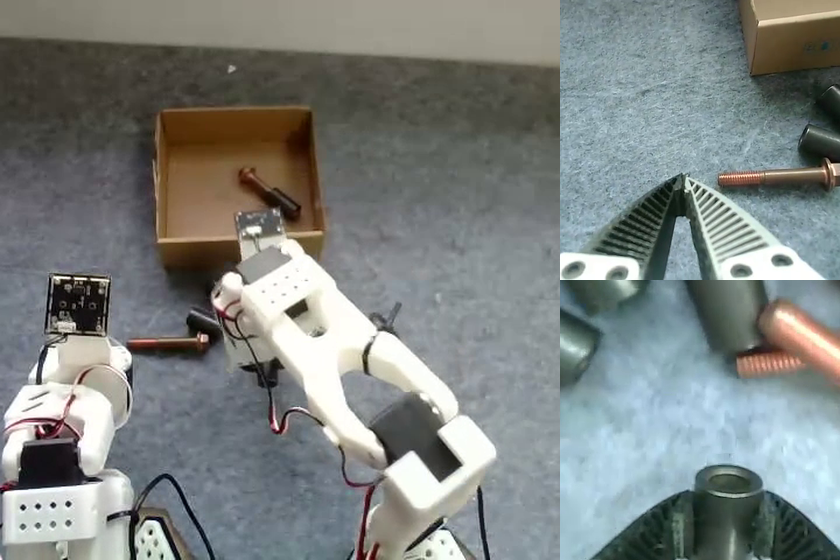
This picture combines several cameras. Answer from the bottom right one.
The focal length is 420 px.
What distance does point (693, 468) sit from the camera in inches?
5.32

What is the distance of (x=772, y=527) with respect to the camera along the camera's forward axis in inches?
4.32

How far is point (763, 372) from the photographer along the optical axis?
0.112 m

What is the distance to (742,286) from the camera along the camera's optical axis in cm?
9.4

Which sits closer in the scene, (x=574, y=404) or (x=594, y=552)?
(x=574, y=404)

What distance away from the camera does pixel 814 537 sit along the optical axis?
102 mm

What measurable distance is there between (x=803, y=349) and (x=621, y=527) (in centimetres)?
9.0

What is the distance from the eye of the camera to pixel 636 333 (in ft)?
0.382

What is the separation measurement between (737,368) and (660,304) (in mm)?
26

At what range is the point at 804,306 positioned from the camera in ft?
0.357

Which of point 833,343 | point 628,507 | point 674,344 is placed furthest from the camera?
point 628,507

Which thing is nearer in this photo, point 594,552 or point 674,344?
point 674,344

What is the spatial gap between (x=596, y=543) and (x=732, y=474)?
0.063m

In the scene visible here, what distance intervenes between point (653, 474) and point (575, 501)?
0.028 m

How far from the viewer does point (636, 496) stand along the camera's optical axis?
0.466 feet

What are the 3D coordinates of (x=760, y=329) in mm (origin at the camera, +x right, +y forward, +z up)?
(14, 96, 21)

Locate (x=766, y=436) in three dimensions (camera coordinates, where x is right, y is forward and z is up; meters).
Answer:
(0.020, 0.128, -0.005)

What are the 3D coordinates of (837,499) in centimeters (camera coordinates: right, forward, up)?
(4.6, 13.6, -2.6)

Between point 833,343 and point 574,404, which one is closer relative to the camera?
point 833,343

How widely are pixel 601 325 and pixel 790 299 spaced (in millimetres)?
50

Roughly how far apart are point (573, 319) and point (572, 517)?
0.071 meters

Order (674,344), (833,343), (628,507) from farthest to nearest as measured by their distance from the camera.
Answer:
1. (628,507)
2. (674,344)
3. (833,343)

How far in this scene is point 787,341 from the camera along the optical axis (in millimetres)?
95
